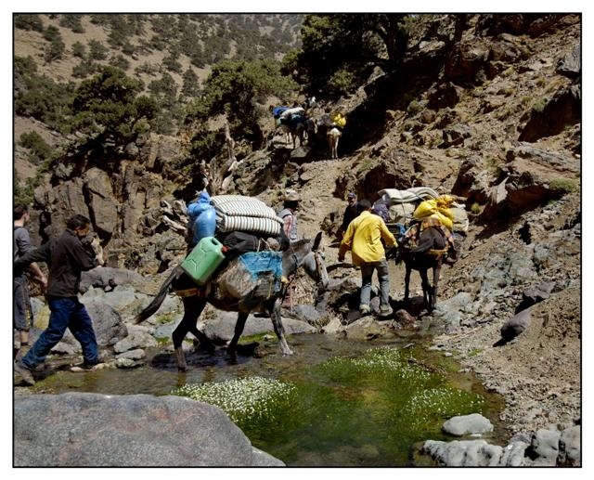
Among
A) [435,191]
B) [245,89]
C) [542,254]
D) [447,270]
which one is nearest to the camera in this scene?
[542,254]

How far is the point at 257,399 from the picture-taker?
670 cm

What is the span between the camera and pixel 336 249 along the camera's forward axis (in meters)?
17.2

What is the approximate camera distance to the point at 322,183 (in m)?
22.2

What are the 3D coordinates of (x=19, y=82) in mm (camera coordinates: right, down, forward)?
(-28245, -16032, 53812)

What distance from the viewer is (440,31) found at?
28.0 meters

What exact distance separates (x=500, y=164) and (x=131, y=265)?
1754cm

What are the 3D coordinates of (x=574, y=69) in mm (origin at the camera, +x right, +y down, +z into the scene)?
(8238, -5061, 15695)

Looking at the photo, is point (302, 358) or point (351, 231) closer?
point (302, 358)

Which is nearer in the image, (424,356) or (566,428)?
(566,428)

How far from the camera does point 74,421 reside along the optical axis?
12.9ft

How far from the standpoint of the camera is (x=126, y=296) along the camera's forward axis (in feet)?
54.3

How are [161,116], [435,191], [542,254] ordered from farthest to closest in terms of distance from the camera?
[161,116] → [435,191] → [542,254]

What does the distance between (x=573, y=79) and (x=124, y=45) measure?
67.0m

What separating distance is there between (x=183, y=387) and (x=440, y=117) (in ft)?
53.7

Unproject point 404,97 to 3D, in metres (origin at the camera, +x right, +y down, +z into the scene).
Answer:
(5.01, -6.68, 24.75)

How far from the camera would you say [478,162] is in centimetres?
1569

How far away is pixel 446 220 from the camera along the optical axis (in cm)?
1116

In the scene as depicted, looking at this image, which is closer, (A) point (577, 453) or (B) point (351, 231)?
(A) point (577, 453)

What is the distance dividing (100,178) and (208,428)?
2852 centimetres

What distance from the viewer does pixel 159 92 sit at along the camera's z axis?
61.4 meters

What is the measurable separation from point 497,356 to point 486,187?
8.29m

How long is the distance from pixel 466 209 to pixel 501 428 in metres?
10.2
